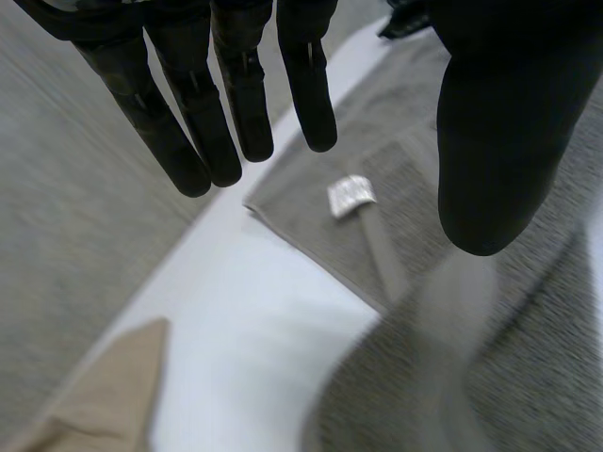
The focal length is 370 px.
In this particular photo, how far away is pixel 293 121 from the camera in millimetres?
706

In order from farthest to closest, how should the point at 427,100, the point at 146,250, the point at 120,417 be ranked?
1. the point at 146,250
2. the point at 427,100
3. the point at 120,417

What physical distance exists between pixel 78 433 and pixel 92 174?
15.09 inches

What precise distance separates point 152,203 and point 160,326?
0.27 metres

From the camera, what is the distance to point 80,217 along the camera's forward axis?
56.2 cm

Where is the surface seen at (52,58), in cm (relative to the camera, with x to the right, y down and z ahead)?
(-36.5, -24.9, 53.5)

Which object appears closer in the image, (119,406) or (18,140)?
(119,406)

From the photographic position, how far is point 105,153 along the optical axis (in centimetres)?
58.4

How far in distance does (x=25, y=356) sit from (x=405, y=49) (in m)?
0.75

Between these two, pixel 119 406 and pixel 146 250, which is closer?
pixel 119 406

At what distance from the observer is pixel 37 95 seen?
52.5 centimetres

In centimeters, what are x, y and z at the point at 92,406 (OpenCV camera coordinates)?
(-19.5, 16.5, 34.0)

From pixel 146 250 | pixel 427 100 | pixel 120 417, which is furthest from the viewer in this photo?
pixel 146 250

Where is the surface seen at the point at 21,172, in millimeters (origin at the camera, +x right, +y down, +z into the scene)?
(-394, -79, 514)

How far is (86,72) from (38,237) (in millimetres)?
261

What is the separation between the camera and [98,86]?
1.888ft

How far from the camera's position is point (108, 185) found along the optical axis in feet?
1.93

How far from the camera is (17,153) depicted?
0.51 meters

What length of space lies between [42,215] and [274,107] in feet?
1.56

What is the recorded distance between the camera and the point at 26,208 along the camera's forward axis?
0.52 m

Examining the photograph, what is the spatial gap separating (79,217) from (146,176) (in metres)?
0.12

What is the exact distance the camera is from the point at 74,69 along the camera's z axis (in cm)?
55.3

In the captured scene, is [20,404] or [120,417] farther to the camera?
[20,404]
